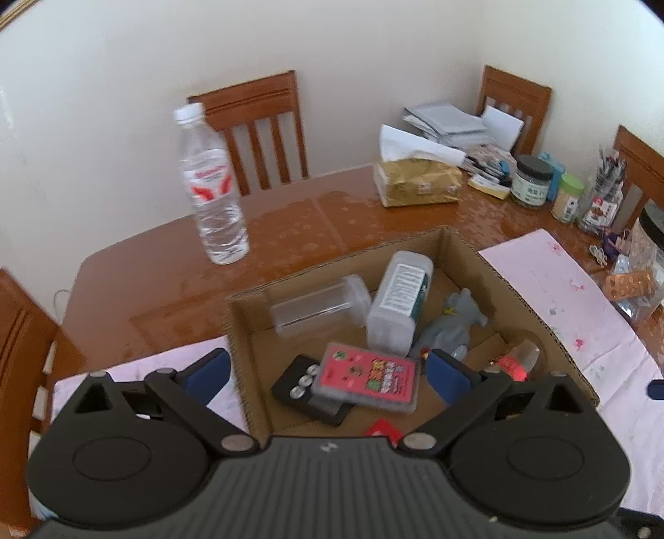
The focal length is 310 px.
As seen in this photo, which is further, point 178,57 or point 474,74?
point 474,74

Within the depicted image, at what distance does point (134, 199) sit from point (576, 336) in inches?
52.98

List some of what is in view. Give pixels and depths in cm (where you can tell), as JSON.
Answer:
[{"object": "pink card case", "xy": [367, 377], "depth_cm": 25.1}, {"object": "cardboard box", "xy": [237, 332], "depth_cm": 26.7}, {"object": "clear tube", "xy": [320, 305]}, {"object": "water bottle", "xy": [214, 187]}]

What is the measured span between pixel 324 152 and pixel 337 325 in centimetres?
106.1

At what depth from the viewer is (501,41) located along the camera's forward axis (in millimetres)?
899

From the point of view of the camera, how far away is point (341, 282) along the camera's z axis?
0.963ft

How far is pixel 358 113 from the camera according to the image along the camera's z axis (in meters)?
1.134

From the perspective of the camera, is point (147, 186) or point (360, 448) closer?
point (360, 448)

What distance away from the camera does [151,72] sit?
73.8 cm

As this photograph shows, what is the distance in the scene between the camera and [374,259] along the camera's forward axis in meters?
0.310

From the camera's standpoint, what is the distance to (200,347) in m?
0.319

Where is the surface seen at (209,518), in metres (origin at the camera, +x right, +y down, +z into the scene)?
(-0.020, 0.039, 0.037)

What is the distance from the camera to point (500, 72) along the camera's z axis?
3.205ft

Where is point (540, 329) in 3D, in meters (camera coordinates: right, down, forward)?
(0.184, 0.044, 0.222)

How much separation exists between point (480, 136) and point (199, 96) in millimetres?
1017

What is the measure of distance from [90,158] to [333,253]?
106.0 centimetres

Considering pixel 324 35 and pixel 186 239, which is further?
pixel 324 35

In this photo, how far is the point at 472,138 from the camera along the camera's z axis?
0.973m
